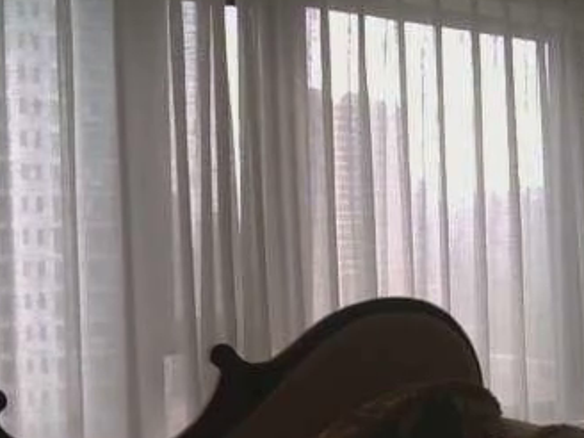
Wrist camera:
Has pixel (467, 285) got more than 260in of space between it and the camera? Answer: no
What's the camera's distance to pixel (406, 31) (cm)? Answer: 274.0cm
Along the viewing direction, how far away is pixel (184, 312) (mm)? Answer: 2263mm
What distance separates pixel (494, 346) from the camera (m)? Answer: 2.727m
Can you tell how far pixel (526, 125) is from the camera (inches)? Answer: 114.7in
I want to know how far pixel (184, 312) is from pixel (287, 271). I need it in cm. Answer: 39.4cm
